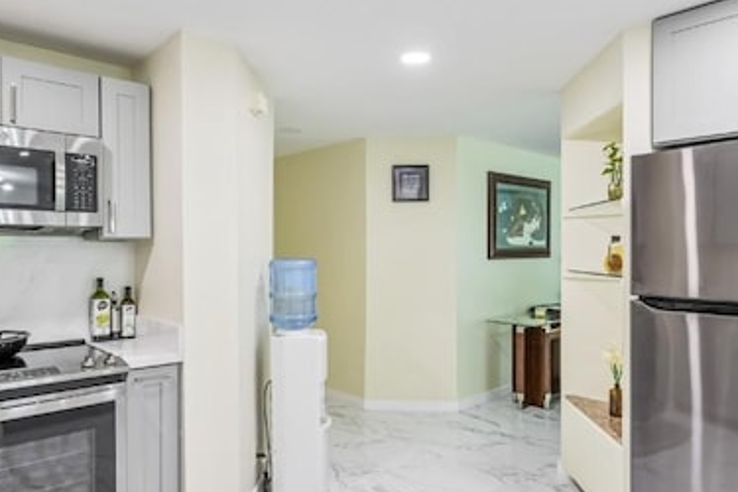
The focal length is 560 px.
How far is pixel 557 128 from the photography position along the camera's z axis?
4.61 metres

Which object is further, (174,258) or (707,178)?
(174,258)

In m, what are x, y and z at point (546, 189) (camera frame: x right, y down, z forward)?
(1.87, -0.59, 5.93)

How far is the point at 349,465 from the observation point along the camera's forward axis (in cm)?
368

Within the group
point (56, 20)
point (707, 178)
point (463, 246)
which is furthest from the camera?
point (463, 246)

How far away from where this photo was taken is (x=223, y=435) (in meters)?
2.72

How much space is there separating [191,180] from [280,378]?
121cm

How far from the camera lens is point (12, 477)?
214 centimetres

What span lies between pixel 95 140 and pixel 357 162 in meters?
2.70

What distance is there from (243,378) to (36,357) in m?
0.96

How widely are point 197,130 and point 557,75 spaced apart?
2.04m

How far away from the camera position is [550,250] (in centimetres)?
600

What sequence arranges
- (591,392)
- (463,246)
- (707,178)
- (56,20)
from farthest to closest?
(463,246), (591,392), (56,20), (707,178)

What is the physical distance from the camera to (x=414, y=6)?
2333 mm

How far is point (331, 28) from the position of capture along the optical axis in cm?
256

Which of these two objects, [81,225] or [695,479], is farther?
[81,225]

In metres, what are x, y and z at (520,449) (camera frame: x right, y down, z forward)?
(1.08, 1.46, 3.97)

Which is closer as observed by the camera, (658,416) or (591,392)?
(658,416)

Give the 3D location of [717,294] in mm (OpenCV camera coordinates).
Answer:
(1279, 179, 2057)

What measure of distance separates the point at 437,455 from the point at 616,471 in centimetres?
145

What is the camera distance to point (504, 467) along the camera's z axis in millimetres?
3638

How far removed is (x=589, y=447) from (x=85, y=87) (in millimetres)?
3173

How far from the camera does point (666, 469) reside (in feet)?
7.18
